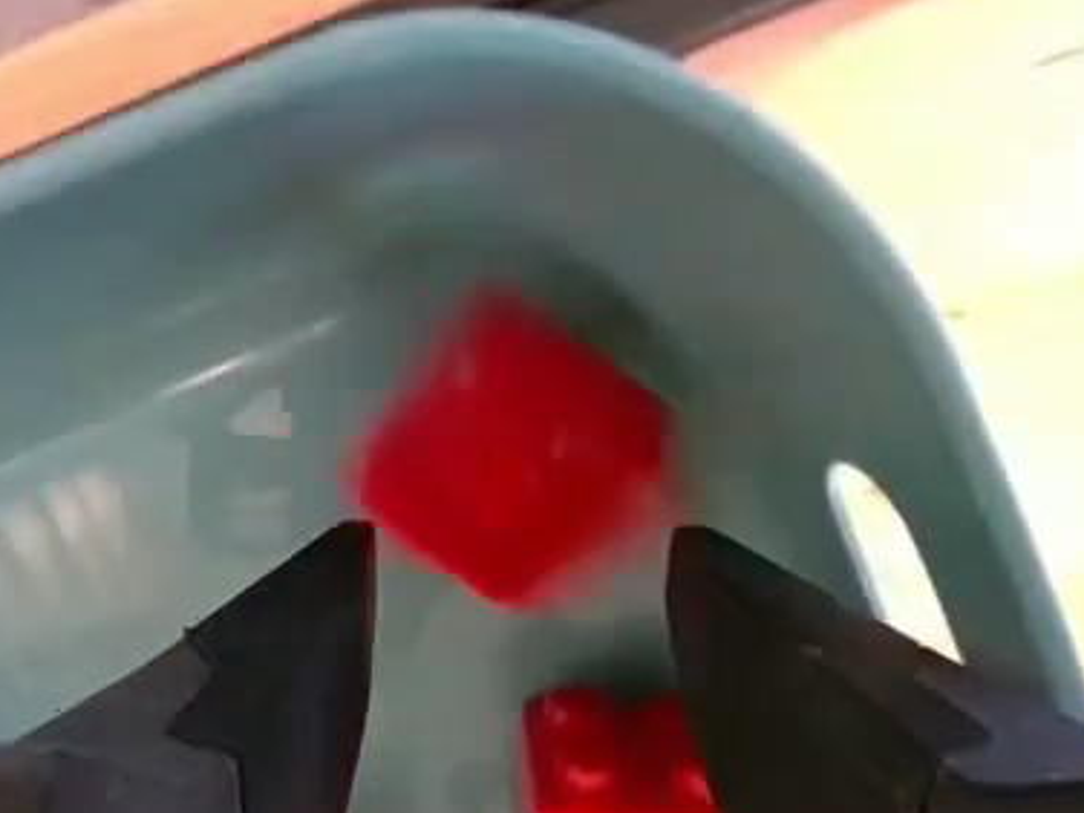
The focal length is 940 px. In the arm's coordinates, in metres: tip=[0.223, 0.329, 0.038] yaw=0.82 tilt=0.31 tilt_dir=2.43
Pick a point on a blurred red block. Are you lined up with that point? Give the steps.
Blurred red block: pixel (511, 445)
Where the gripper would land: (510, 535)
Gap right in the image ≈ 0.000 m
Gap up in the image ≈ 0.013 m
Image right, in the arm's axes = (cos(yaw), sin(yaw)) = (cos(0.82), sin(0.82)) = (0.682, 0.731)
Image up, in the arm's axes = (-sin(yaw), cos(yaw)) = (-0.731, 0.682)
Move = gap right × image right + gap up × image up = 0.000 × (0.682, 0.731) + 0.013 × (-0.731, 0.682) = (-0.010, 0.009) m
Target = tip + move = (0.223, 0.329) + (-0.010, 0.009) = (0.213, 0.338) m
Distance to move = √((-0.010)² + 0.009²) = 0.013 m
Lined up (within 0.02 m)? 0.013 < 0.02, so yes
